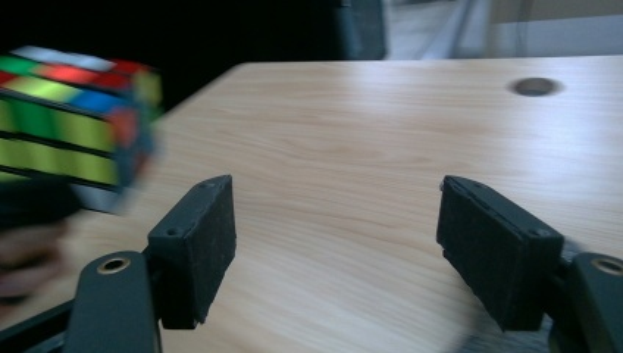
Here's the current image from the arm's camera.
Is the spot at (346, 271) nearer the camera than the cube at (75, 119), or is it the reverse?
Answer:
the cube at (75, 119)
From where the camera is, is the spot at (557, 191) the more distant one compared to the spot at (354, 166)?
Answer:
no
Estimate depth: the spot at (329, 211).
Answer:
approximately 0.302 meters
